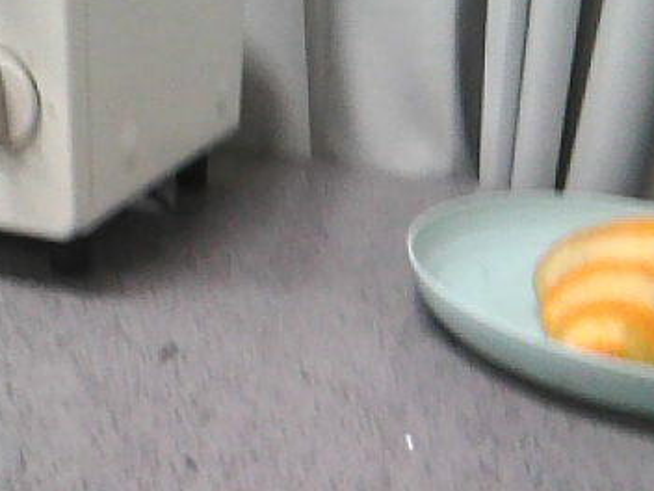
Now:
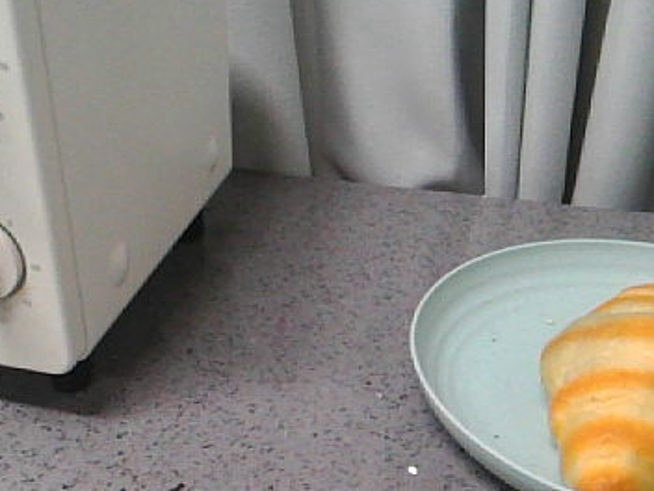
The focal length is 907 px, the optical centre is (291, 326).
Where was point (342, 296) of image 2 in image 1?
[339, 239]
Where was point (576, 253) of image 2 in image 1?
[569, 208]
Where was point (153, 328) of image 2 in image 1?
[152, 242]
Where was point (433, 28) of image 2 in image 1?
[438, 18]
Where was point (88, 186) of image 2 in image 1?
[108, 55]
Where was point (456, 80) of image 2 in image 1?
[457, 71]
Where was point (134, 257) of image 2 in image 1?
[143, 154]
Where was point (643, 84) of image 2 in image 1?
[634, 79]
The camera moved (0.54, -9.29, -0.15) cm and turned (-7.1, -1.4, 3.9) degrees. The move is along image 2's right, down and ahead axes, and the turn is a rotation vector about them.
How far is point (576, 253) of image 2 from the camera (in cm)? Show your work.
Match in image 1: (569, 208)
Lens distortion: small
Corrected for the turn = (569, 208) rotated by (7.1, 1.4, -3.9) degrees = (588, 70)
Disparity in y = 70 − 253 = -183 px
Pixels from centre = 70 − 326 = -256 px
Depth = (focal length × move down − pixels from centre × move ahead) / disparity = (907 × (-9.29) − (-256) × (-0.15)) / (-183) = (-8426.03 − 38.4) / (-183) = -8464.43 / (-183) = 46.3 cm
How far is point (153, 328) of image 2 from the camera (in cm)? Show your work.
Match in image 1: (152, 242)
Lens distortion: small
Corrected for the turn = (152, 242) rotated by (7.1, 1.4, -3.9) degrees = (163, 136)
Disparity in y = 136 − 328 = -192 px
Pixels from centre = 136 − 326 = -190 px
Depth = (focal length × move down − pixels from centre × move ahead) / disparity = (907 × (-9.29) − (-190) × (-0.15)) / (-192) = (-8426.03 − 28.5) / (-192) = -8454.53 / (-192) = 44.0 cm
